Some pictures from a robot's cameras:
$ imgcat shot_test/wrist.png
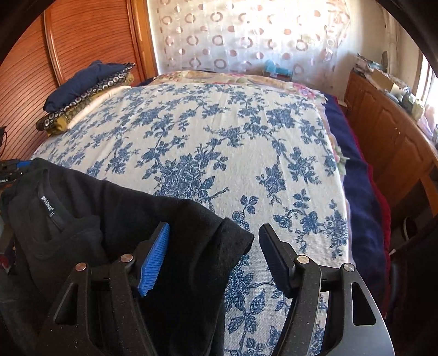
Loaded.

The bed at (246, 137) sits 0.209 m from the camera.
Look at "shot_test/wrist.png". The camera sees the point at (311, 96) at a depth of 0.930 m.
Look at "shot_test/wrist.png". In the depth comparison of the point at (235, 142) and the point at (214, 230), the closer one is the point at (214, 230).
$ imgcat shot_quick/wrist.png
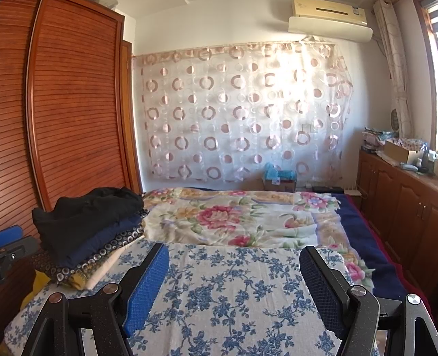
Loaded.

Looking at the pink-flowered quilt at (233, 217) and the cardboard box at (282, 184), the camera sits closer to the pink-flowered quilt.
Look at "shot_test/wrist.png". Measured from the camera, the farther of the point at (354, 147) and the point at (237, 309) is the point at (354, 147).
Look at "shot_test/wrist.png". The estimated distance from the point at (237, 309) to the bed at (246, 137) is 0.189 m.
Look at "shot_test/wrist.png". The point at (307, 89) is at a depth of 0.998 m.
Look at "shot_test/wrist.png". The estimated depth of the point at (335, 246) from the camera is 0.111 m.
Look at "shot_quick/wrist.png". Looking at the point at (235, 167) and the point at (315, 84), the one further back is the point at (235, 167).
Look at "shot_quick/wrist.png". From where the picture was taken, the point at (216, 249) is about 0.488 m away.
